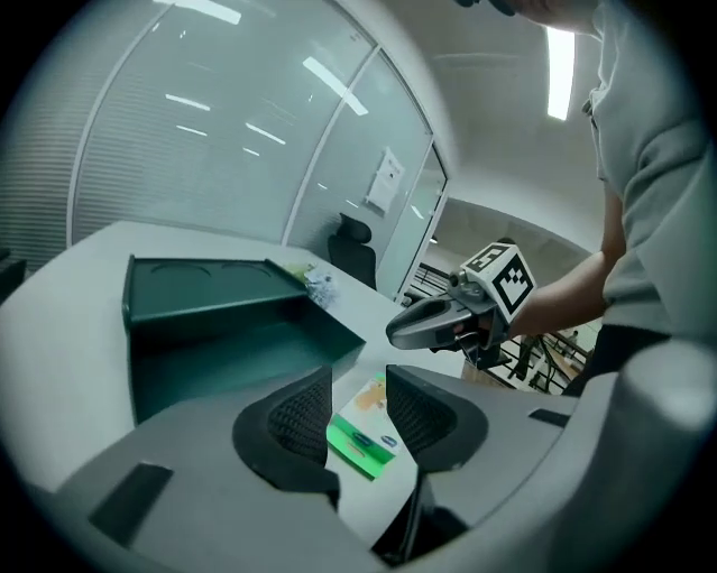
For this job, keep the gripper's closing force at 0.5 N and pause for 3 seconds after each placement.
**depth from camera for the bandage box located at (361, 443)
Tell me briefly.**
Roughly 5 in.

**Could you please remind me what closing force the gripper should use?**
0.5 N

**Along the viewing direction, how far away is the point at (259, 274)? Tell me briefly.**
That's 11 in.

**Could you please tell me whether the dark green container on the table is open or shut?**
It is open.

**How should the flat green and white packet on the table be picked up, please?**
Grip it gently by its edges so that it does not bend or get crushed.

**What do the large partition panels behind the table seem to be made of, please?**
Glass

